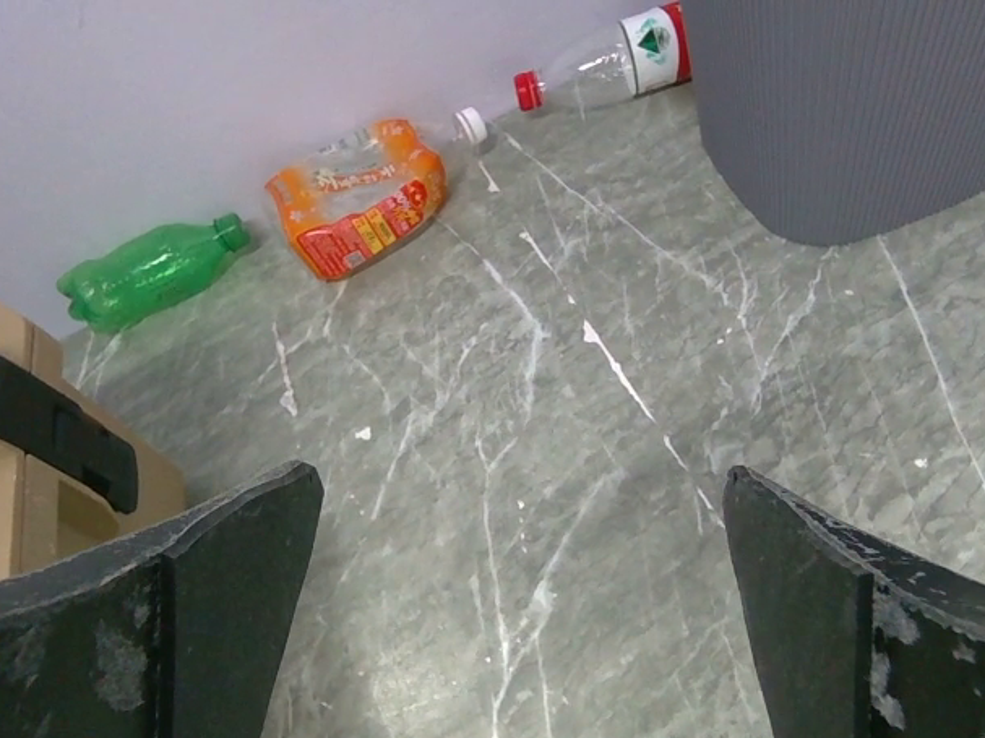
**Question:** Which side of the image would the white cap at [471, 122] move toward on its way to the green bottle at [169, 263], the left or the right?
**Answer:** Left.

**Question:** Is the green bottle at [169, 263] narrow enough to fit between gripper fingers opened all the way to 4.6 centimeters? (yes/no)
**Answer:** No.

**Question:** Direction in the image for moving the white cap at [471, 122] to the green bottle at [169, 263]? Answer up or down.
**Answer:** Down.

